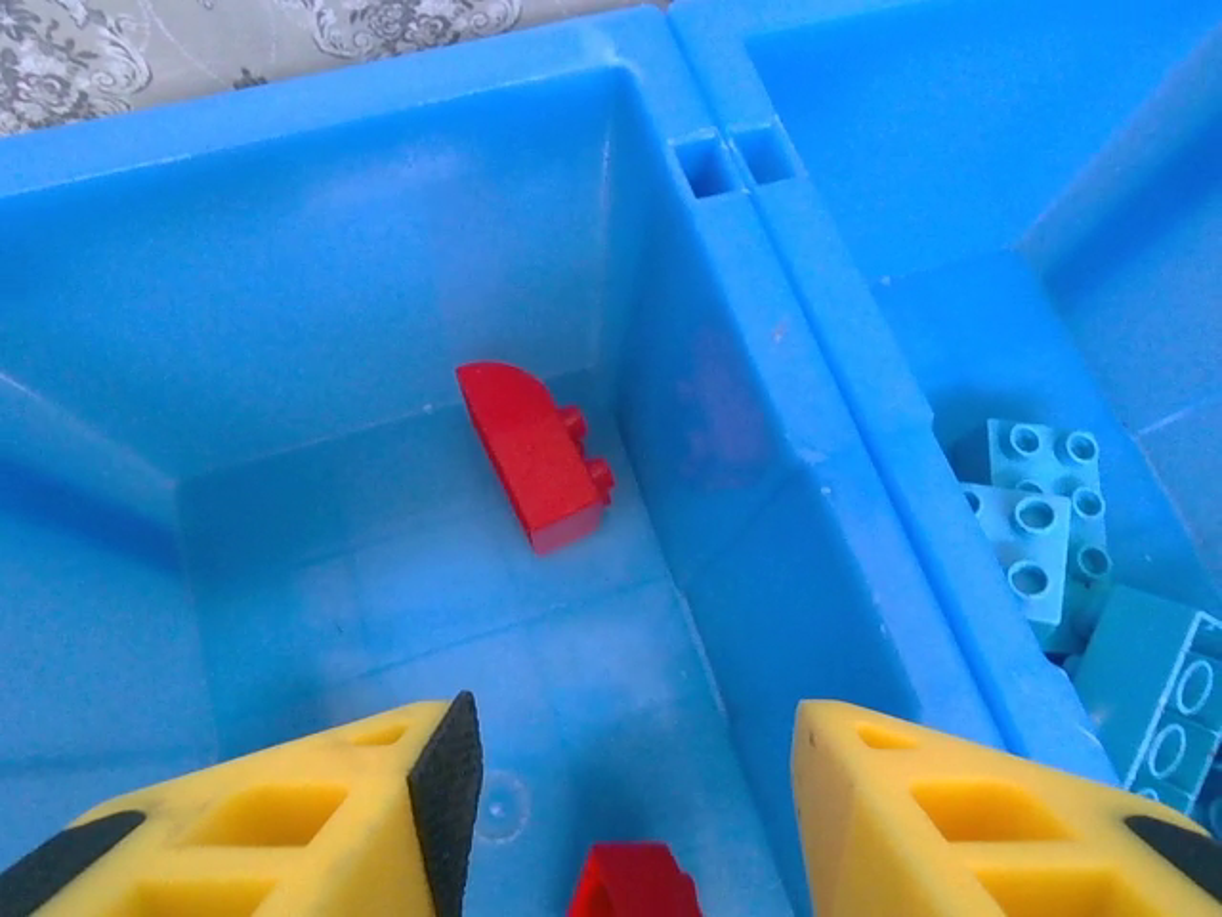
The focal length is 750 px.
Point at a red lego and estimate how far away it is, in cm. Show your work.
Location: (531, 438)
Edges: (502, 364), (584, 536)
Apparent span = sqrt((584 - 502)^2 + (536 - 364)^2) = 191 px
Real span ≈ 5.1 cm
Distance = focal length * real span / apparent span = 750 * 5.1 / 191 = 20.0 cm
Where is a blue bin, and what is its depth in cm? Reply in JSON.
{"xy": [264, 545], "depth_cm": 20.4}
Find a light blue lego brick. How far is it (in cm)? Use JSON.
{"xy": [1024, 524], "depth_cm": 17.6}
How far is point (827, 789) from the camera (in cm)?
7.7
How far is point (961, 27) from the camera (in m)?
0.147
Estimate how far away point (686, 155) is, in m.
0.124
